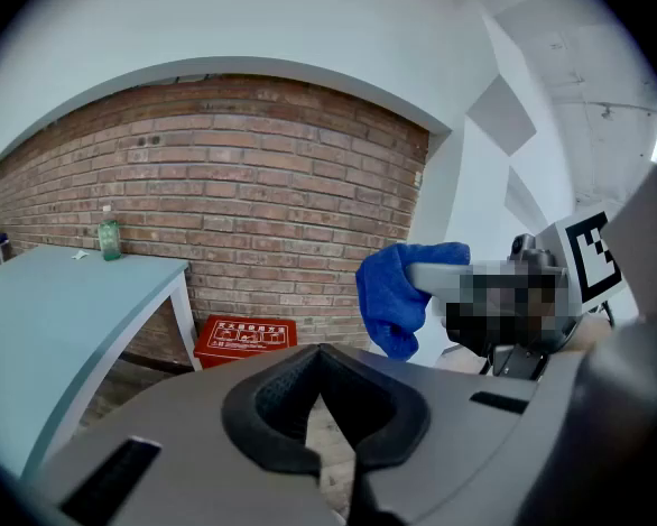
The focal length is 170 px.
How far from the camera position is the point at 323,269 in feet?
2.320

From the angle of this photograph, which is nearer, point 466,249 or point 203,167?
point 466,249

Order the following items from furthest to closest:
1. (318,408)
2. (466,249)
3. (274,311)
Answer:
1. (318,408)
2. (274,311)
3. (466,249)

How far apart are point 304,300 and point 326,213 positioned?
1.257 ft

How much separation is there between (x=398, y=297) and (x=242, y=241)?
58.4 centimetres

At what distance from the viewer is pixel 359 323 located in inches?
34.74

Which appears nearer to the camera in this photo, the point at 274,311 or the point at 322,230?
the point at 322,230

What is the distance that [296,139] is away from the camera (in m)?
0.502

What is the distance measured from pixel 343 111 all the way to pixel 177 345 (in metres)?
1.323

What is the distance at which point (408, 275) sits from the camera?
0.152 metres

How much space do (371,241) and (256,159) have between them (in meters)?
0.550

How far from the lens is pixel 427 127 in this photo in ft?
1.745

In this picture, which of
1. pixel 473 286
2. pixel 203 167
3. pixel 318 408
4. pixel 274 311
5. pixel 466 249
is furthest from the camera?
pixel 318 408

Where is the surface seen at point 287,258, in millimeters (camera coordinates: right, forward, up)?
(-160, 649, 18)

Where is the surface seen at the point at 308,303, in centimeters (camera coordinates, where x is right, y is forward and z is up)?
(-8.8, 75.0, -18.4)

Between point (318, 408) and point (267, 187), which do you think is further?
point (318, 408)

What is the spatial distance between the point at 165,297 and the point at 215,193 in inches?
15.37

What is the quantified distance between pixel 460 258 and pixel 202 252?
0.730 metres

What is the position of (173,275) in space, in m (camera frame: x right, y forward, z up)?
(-0.513, 0.437, -0.041)

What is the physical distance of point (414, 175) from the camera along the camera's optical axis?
0.657 meters

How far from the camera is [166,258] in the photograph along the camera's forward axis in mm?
507

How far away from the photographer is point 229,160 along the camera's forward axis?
1.537ft

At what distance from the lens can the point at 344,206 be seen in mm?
634
